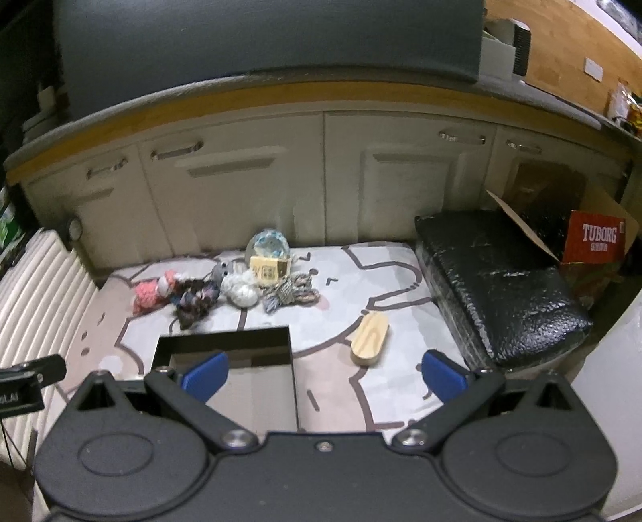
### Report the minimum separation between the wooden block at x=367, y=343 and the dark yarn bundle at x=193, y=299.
approx. 24.3 cm

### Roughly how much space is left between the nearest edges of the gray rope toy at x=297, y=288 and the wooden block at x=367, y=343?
approx. 9.6 cm

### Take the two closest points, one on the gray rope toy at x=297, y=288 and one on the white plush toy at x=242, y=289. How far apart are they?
approx. 1.5 cm

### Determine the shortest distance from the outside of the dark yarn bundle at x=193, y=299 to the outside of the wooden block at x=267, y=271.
approx. 4.8 cm

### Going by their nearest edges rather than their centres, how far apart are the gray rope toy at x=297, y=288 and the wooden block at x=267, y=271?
approx. 1.9 cm

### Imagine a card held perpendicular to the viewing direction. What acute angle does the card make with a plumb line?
approx. 39°

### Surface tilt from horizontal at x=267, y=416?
approx. 1°

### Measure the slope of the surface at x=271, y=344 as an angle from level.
approx. 86°

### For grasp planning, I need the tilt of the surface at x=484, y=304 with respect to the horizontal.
approx. 8°

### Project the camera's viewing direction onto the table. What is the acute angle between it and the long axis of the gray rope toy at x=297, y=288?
approx. 74°

